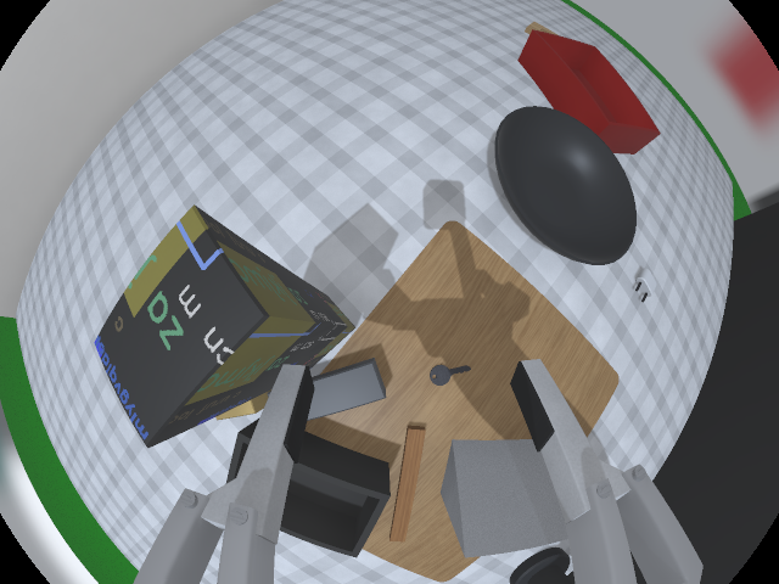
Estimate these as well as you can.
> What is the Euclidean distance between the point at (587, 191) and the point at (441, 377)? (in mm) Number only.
291
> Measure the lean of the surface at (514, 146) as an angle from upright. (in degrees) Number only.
47
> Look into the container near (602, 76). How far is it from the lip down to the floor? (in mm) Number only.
67
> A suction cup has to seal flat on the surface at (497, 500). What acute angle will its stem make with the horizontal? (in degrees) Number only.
32
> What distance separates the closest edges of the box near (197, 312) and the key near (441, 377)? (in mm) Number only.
80
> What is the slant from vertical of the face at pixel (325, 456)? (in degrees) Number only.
0
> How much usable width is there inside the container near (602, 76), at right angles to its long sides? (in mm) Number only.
146
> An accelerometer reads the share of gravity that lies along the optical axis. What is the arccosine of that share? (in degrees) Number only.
8
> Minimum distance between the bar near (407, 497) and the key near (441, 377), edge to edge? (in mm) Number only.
43
